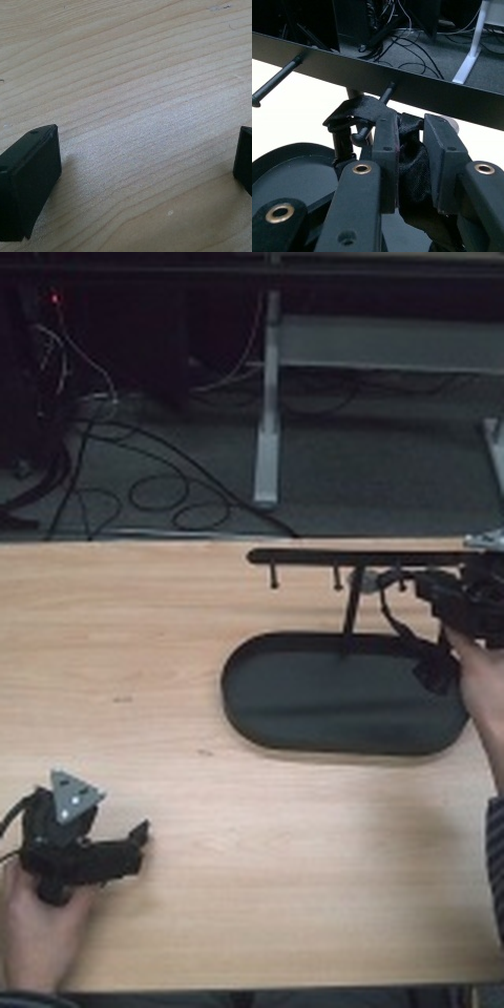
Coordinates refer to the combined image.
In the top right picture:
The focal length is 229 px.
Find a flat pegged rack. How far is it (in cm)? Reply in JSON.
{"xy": [462, 99], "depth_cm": 11.7}
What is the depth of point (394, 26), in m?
1.74
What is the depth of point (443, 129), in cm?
9.3
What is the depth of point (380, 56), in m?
1.64
